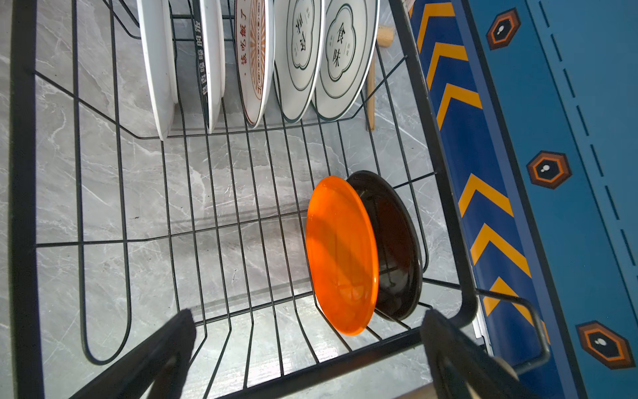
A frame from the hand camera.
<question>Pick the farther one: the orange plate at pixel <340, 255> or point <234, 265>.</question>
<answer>point <234, 265></answer>
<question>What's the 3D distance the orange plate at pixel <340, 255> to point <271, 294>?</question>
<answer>11.4 centimeters</answer>
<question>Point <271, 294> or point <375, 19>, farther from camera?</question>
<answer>point <271, 294></answer>
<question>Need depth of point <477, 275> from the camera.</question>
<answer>40.8 centimeters</answer>
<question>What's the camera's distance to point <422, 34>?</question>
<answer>46.6 centimeters</answer>
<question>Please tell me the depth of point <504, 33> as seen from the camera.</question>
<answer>32.0 centimeters</answer>
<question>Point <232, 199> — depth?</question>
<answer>30.8 centimeters</answer>
